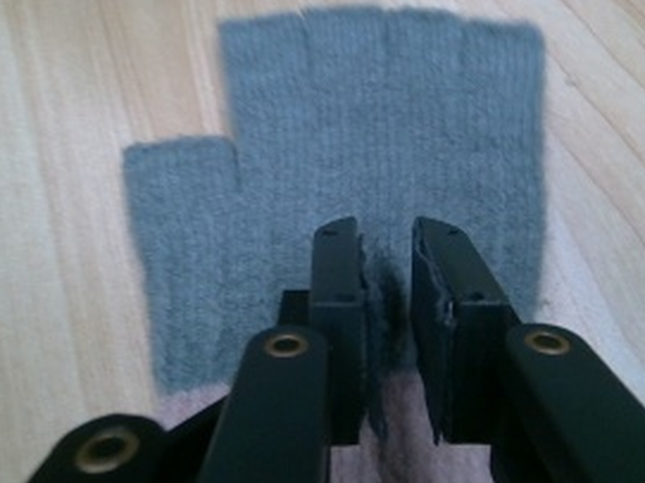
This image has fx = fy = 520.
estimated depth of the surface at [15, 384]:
12.9 centimetres
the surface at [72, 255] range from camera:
13.8 centimetres
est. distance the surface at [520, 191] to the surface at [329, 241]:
6.7 centimetres
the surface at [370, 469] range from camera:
12.1 centimetres
